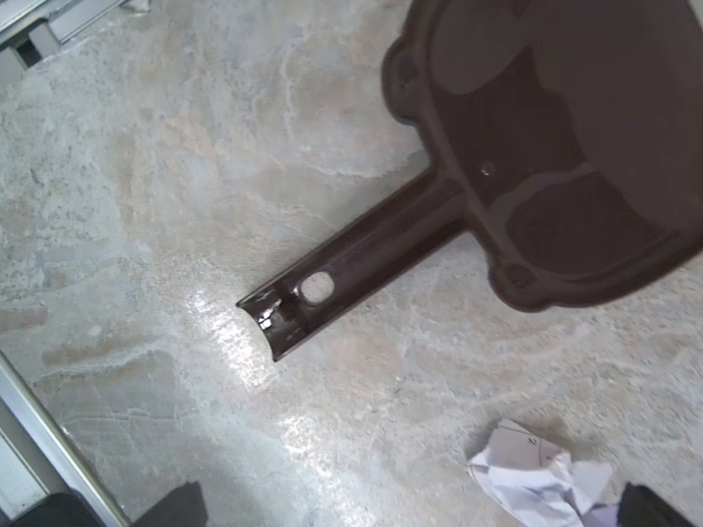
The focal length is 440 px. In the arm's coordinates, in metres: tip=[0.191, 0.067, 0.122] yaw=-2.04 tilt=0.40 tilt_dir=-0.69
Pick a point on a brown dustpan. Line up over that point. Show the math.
Brown dustpan: pixel (554, 75)
Spot straight below the gripper: (383, 350)
Gap right in the picture ≈ 0.080 m
Gap up in the picture ≈ 0.121 m
Picture right, in the arm's axes = (cos(yaw), sin(yaw)) = (cos(-2.04), sin(-2.04)) = (-0.452, -0.892)
Picture up, in the arm's axes = (-sin(yaw), cos(yaw)) = (0.892, -0.452)
Move = gap right × picture right + gap up × picture up = 0.080 × (-0.452, -0.892) + 0.121 × (0.892, -0.452) = (0.072, -0.126) m
Goal = tip + move = (0.191, 0.067) + (0.072, -0.126) = (0.263, -0.059) m
Distance to move = √(0.072² + (-0.126)²) = 0.145 m
Lined up already (within 0.02 m)? 0.145 ≥ 0.02, so no
